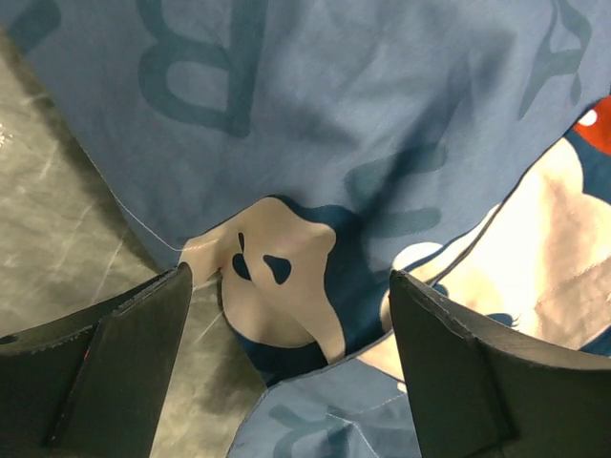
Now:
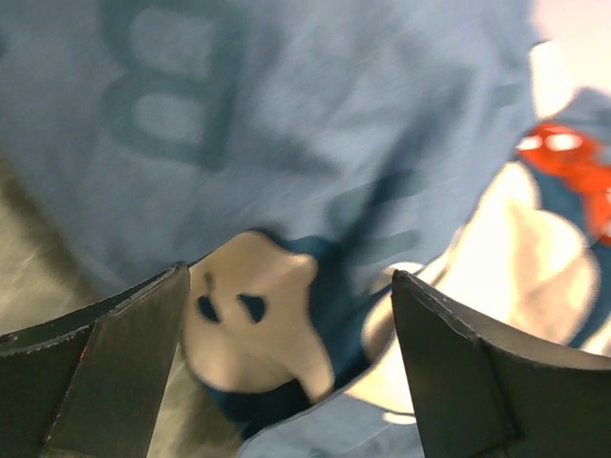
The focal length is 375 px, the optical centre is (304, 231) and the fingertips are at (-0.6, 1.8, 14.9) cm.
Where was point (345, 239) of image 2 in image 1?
[365, 211]
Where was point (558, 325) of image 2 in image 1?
[592, 319]
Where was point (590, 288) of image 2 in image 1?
out of view
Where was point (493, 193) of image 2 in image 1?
[535, 171]
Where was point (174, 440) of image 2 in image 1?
[209, 380]
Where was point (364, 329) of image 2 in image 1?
[380, 303]
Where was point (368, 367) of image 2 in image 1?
[380, 338]
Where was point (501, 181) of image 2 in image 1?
[547, 159]
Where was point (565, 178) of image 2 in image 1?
out of view
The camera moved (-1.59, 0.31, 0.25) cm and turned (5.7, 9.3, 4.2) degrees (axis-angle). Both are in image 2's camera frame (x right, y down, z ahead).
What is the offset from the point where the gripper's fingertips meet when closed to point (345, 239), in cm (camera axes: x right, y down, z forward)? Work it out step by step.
In image 1: (365, 211)
Lens distortion: small
With the camera's turn undone = (365, 211) rotated by (-5.7, -9.3, -4.2) degrees = (303, 246)
Disparity in x = 303 - 345 = -42 px
Pixels from centre = 303 - 304 = -1 px
Depth = (focal length * move right - pixels from centre * move ahead) / disparity = (375 * (-1.59) - (-1) * 0.25) / (-42) = (-596.25 - (-0.25)) / (-42) = -596 / (-42) = 14.2 cm
Right of the camera = (x - centre x) * depth / focal length = (345 - 304) * 14.2 / 375 = 1.6 cm
Down from the camera = (y - centre y) * depth / focal length = (239 - 231) * 14.2 / 375 = 0.3 cm
Offset = (right, down, depth) - fingertips = (1.6, 0.3, 14.2) - (-0.6, 1.8, 14.9) = (2.2, -1.5, -0.7) cm
Between the fingers? maybe
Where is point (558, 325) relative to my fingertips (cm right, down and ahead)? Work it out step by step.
In image 1: (592, 319)
Lens distortion: small
With the camera's turn undone = (592, 319) rotated by (-5.7, -9.3, -4.2) degrees = (517, 330)
Disparity in x = 517 - 558 = -41 px
Pixels from centre = 517 - 304 = 213 px
Depth = (focal length * move right - pixels from centre * move ahead) / disparity = (375 * (-1.59) - 213 * 0.25) / (-41) = (-596.25 - 53.25) / (-41) = -649.5 / (-41) = 15.8 cm
Right of the camera ~ 10.9 cm
Down from the camera ~ 4.0 cm
Offset = (right, down, depth) - fingertips = (10.9, 4.0, 15.8) - (-0.6, 1.8, 14.9) = (11.5, 2.2, 0.9) cm
Between the fingers? no
